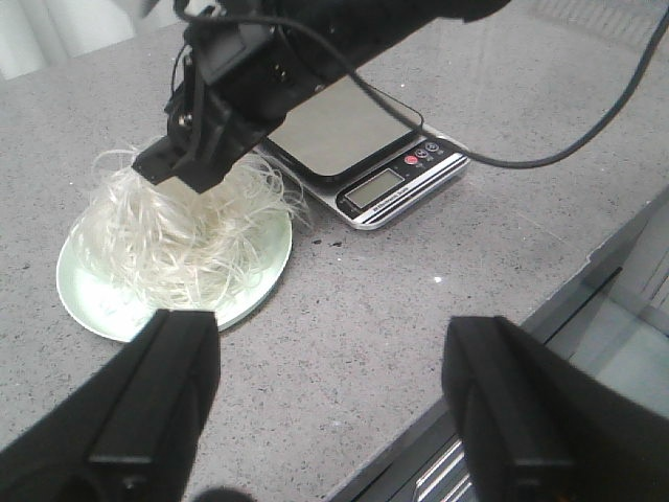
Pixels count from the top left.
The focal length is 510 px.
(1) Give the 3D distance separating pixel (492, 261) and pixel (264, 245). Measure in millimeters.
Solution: 184 mm
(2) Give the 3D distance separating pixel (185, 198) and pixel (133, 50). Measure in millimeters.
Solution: 433 mm
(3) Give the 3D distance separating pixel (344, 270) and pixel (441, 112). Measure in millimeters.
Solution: 247 mm
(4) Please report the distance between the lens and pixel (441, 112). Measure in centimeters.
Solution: 56.4 cm
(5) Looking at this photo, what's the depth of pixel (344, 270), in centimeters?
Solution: 41.3 cm
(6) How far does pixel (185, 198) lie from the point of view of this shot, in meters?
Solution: 0.361 m
